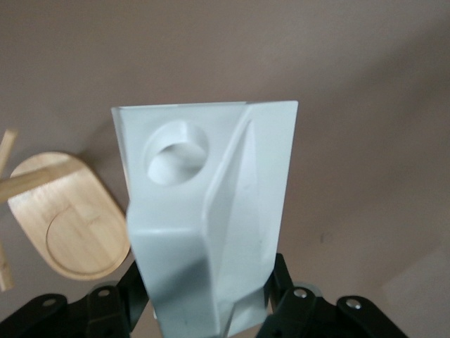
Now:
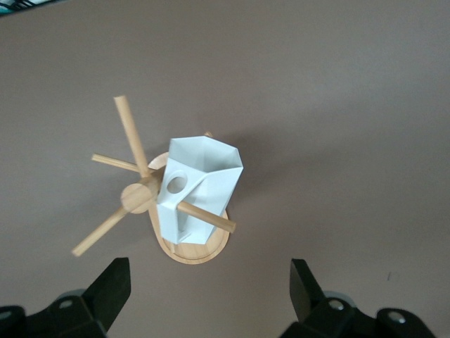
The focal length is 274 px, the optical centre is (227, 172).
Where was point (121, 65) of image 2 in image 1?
out of view
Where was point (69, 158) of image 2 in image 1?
out of view
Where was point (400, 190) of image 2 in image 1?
[314, 145]
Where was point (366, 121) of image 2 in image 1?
[260, 76]
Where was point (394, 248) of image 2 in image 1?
[321, 208]
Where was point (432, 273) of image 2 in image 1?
[365, 224]
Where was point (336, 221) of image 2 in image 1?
hidden
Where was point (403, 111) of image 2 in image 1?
[300, 57]
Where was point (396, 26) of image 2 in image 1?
out of view
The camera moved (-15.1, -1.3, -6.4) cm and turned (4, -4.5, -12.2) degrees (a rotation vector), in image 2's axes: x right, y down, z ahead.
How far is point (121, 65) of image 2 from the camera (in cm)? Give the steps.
Match in image 1: out of view, so can't triangulate
Depth ≈ 48.3 cm
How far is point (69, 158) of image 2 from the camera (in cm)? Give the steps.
Match in image 1: out of view, so can't triangulate
Depth ≈ 49.1 cm
